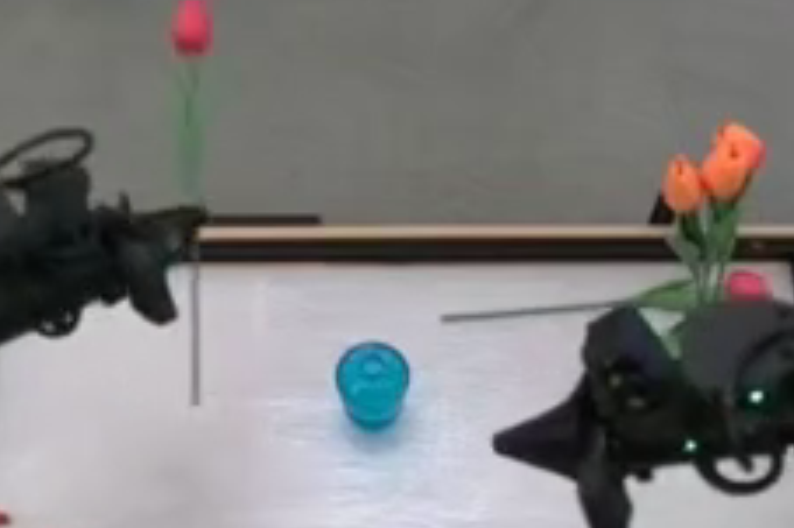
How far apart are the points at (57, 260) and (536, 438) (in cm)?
36.5
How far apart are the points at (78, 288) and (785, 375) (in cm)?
49.1
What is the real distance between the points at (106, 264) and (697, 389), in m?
0.43
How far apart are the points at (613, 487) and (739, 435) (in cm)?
9.1
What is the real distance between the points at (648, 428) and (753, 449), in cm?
6.4
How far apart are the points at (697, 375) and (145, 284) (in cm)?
37.5
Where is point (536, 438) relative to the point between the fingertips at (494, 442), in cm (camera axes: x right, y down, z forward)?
2.4, -0.3, -3.4
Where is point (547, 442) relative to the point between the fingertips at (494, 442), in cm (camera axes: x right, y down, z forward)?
3.1, -0.1, -3.8
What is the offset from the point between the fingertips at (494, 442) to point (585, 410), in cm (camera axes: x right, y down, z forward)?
5.8, -2.2, -2.5
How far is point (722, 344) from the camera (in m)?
0.62
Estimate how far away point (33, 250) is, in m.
0.81
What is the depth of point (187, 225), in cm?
87.1
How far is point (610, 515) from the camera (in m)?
0.66
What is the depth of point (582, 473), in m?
0.66
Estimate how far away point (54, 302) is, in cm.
80.5
